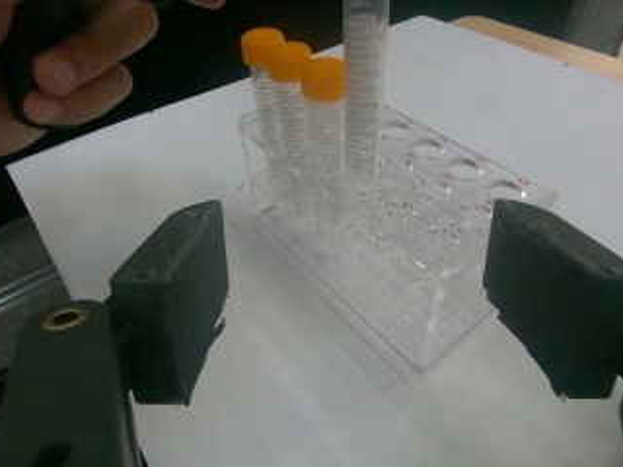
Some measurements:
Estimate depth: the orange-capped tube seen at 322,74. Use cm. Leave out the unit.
17.3
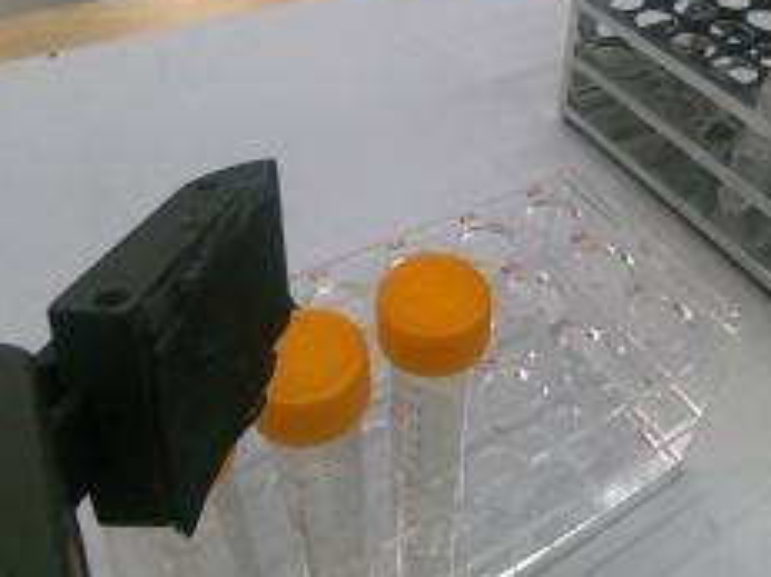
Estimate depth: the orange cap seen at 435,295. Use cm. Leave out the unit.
12.9
